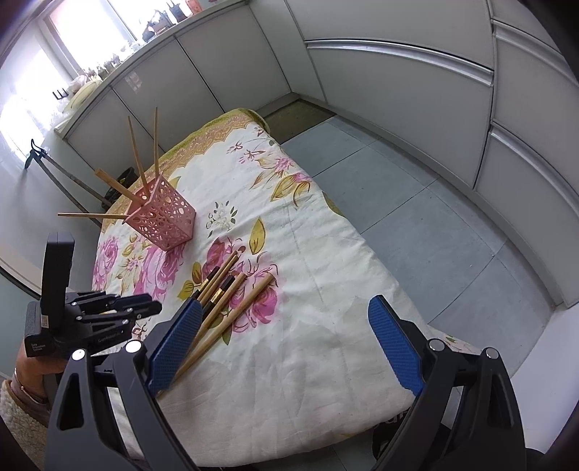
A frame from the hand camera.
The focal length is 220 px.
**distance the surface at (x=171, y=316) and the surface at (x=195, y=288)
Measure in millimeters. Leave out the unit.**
57

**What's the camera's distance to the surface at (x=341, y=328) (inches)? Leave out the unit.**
7.2

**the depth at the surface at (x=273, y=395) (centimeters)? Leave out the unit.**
17.2

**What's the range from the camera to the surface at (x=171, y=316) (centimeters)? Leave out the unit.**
27.2

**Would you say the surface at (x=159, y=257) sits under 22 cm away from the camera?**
No

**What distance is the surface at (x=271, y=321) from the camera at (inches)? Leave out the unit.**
8.5

